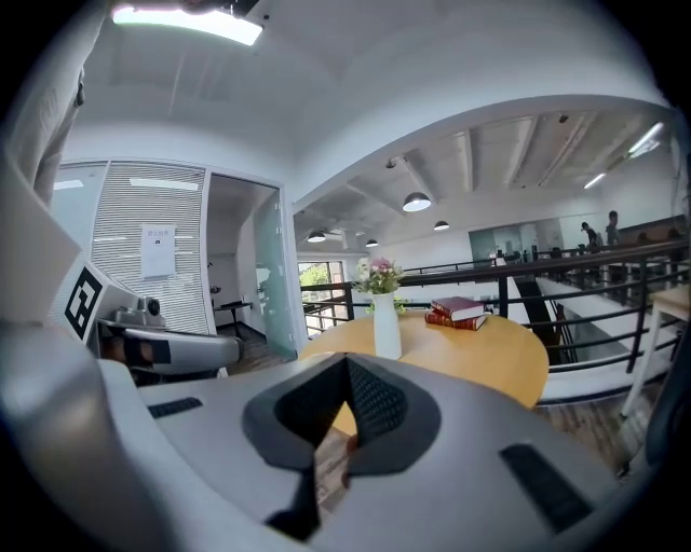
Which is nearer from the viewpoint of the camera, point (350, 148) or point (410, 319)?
point (410, 319)

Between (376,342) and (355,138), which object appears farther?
(355,138)

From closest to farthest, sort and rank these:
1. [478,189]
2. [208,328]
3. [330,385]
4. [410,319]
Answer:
[330,385] < [410,319] < [208,328] < [478,189]

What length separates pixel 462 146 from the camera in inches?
100.54

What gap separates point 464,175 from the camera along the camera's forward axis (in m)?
3.605

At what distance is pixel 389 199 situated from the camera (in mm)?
5014

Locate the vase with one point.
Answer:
(385,325)

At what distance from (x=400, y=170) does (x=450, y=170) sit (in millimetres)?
1507

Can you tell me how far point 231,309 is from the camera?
2.845 metres

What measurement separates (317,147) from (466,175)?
169.31 inches

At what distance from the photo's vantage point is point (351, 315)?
63.40 inches

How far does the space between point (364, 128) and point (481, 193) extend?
521.1 cm

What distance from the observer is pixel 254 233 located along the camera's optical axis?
8.092 ft

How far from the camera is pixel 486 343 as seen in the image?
0.451 metres

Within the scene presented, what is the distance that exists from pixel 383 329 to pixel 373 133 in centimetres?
166.3

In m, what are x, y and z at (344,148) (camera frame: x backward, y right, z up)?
(-1.447, -0.014, 1.332)

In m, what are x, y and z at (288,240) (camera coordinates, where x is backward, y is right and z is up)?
(-1.929, -0.709, 0.432)

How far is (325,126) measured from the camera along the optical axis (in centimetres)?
163.1
